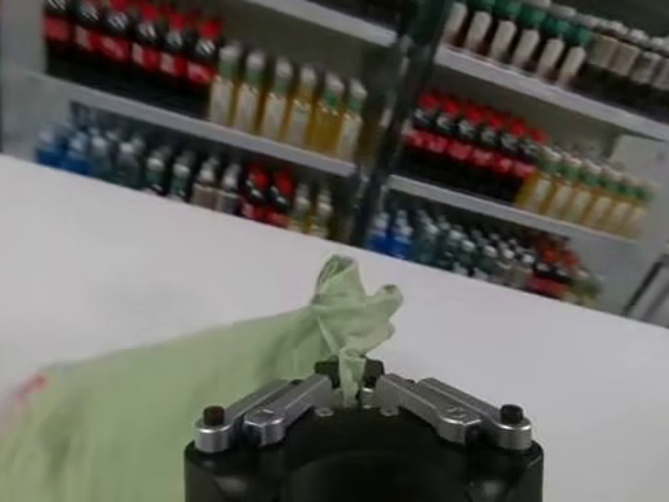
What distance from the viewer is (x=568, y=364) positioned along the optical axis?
1.830ft

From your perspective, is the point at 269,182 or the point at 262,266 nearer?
the point at 262,266

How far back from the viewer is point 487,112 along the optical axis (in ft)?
4.566

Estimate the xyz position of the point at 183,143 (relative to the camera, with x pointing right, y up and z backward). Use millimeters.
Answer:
(-488, 344, -1430)

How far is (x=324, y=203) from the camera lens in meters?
1.392

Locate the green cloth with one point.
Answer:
(348, 307)

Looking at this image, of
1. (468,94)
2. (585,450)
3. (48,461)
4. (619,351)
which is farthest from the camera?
(468,94)

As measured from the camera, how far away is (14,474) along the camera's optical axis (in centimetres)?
24.3

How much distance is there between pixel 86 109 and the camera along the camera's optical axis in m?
1.382

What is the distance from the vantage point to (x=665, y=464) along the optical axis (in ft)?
1.495

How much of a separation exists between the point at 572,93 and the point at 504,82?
199 mm

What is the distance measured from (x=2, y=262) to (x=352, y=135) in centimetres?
100.9

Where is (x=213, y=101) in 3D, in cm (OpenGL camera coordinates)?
(-32.6, 40.0, -119.5)

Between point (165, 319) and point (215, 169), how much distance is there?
103.1 cm

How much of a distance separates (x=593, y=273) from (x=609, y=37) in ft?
2.517

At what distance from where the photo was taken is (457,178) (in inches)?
54.32

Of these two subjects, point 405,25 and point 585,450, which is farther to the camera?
point 405,25

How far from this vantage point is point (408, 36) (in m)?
1.111
